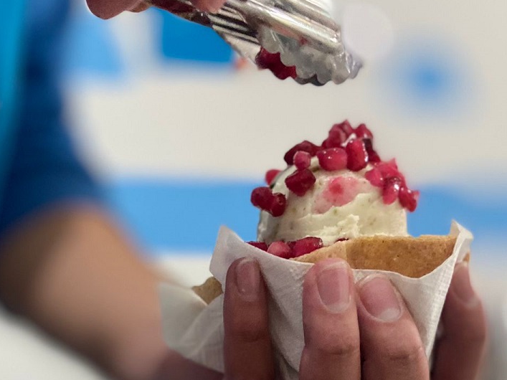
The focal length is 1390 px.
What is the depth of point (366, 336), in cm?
45.7
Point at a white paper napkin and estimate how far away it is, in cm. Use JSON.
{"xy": [286, 305], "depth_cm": 46.9}
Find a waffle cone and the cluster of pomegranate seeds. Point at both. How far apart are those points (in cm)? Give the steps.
Waffle cone: at (373, 257), depth ≈ 47.6 cm
Cluster of pomegranate seeds: at (338, 159), depth ≈ 49.1 cm
Difference across the image ≈ 3.7 cm
Depth difference = 49.1 - 47.6 = 1.5 cm
Distance = √(difference across the image² + depth difference²) = √(3.7² + 1.5²) = 4.0 cm
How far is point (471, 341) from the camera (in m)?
0.517
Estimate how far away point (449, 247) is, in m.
0.477
